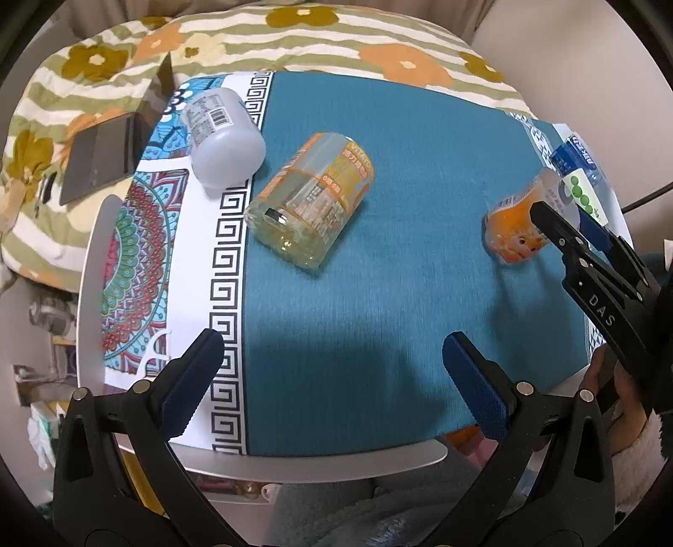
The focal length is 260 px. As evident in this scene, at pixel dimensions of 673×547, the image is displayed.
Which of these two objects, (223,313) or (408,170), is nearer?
(223,313)

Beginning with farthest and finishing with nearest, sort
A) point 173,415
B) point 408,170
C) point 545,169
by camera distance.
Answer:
point 408,170 > point 545,169 > point 173,415

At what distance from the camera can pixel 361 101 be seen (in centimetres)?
25.9

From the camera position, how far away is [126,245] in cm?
17.0

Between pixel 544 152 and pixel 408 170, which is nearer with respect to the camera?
pixel 408 170

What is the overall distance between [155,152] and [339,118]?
0.197m

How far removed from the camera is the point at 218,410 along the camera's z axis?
0.489 ft

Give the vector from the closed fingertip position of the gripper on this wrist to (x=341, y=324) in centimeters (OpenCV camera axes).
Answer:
(0.5, 1.2, 5.1)

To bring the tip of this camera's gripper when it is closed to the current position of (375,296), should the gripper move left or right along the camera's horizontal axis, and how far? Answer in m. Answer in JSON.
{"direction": "right", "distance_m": 0.031}

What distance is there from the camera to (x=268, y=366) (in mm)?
166

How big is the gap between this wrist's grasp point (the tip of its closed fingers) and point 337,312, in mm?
54

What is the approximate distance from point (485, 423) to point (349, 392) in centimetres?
11.5

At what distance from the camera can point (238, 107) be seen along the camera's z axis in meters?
0.168

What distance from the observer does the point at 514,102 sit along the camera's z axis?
0.580 m

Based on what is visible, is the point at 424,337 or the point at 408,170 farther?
the point at 408,170

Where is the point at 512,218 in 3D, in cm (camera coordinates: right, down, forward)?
(14.5, -3.3, 17.5)

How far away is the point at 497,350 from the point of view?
187 millimetres

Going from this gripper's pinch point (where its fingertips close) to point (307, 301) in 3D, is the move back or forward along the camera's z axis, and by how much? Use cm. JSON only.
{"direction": "forward", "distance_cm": 5.4}

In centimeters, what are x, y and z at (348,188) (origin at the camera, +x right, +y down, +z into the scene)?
(0.8, -4.4, 16.0)

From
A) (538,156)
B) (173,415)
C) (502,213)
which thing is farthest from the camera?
(538,156)

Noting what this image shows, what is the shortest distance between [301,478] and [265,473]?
24 millimetres

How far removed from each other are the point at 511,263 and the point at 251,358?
24.9 centimetres

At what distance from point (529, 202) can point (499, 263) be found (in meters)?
0.078

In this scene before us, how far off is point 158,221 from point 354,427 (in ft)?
0.748

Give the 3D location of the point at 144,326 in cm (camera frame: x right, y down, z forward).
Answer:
(-14.8, 5.2, 15.9)

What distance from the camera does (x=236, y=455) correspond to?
0.135 meters

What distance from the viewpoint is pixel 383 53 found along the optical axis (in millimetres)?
599
